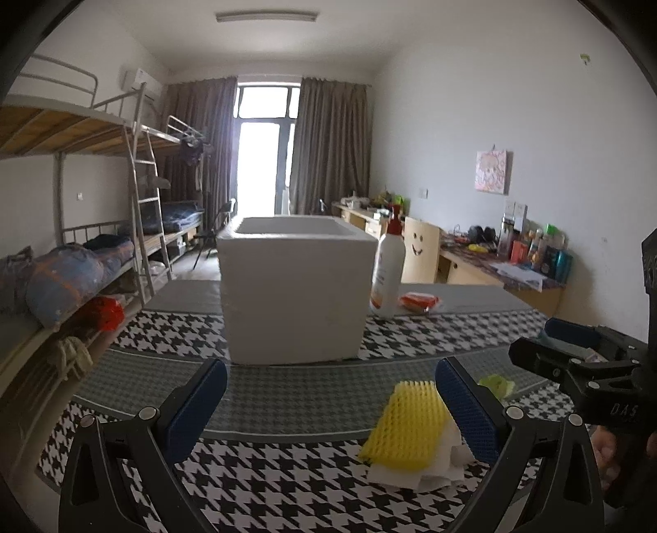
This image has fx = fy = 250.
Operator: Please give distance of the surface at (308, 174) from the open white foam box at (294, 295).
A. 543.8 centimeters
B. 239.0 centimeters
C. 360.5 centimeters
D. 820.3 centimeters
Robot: C. 360.5 centimeters
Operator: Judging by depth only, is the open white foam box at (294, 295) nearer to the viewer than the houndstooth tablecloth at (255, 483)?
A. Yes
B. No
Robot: B. No
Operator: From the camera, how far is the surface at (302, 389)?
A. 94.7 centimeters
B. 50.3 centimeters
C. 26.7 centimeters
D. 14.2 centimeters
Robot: C. 26.7 centimeters
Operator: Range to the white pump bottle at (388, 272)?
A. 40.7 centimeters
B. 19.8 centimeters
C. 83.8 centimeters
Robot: A. 40.7 centimeters
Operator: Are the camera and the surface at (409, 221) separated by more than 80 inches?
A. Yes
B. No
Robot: B. No
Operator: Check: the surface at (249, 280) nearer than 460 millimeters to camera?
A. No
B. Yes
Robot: B. Yes
